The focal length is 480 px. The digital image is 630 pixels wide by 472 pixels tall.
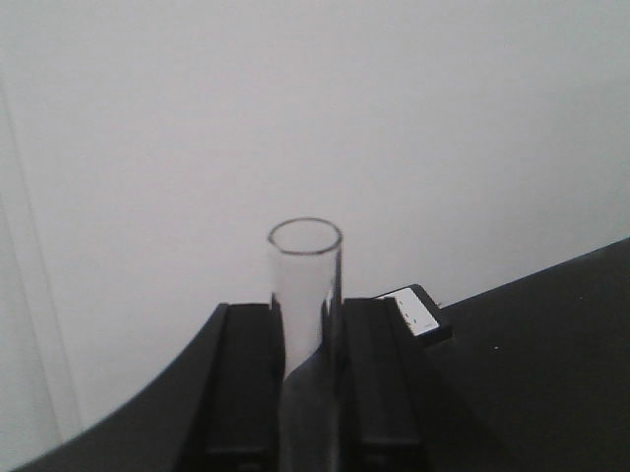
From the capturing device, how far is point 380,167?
31.16 inches

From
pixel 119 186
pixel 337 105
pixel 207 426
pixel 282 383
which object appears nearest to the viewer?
pixel 207 426

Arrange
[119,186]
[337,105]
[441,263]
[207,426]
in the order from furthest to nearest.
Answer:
[441,263] > [337,105] > [119,186] > [207,426]

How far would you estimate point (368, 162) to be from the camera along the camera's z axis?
779 millimetres

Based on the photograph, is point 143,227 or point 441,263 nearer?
point 143,227

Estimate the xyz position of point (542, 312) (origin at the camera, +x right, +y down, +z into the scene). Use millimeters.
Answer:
(425, 176, 870)

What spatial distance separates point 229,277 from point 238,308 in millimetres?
595

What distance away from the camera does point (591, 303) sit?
88.7cm

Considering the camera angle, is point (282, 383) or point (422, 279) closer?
point (282, 383)

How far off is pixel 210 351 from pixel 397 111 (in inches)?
29.16

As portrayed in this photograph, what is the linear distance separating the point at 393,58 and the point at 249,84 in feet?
0.821

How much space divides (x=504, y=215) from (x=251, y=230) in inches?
21.29

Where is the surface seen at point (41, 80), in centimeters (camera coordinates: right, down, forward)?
(-29.2, -14.9, 53.9)

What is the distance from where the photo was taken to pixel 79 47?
1.812ft

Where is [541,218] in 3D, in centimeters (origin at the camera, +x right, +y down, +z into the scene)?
(49.6, 1.0, 102.0)

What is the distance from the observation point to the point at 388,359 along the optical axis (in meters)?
0.095

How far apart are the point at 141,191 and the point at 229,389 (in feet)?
1.845

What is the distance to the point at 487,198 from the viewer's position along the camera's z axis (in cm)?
92.9

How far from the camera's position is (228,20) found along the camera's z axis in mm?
631

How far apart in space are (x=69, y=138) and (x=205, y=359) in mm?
548

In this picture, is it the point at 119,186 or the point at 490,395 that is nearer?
the point at 119,186

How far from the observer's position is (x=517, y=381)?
2.251 ft

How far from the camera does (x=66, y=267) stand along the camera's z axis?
23.03 inches
